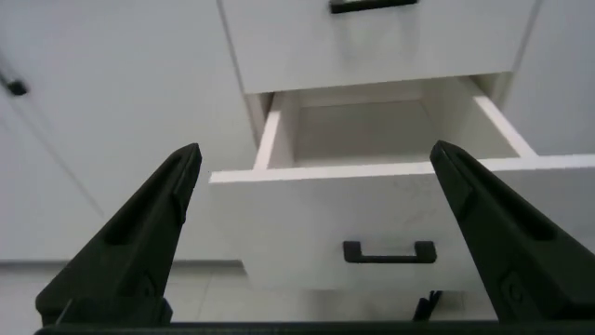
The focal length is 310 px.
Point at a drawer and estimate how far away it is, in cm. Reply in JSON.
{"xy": [304, 47], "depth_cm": 40.3}
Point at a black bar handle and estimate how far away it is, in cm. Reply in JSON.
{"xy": [424, 257], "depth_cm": 33.8}
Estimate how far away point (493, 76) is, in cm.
42.6
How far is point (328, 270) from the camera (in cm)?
39.5
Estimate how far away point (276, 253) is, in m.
0.378
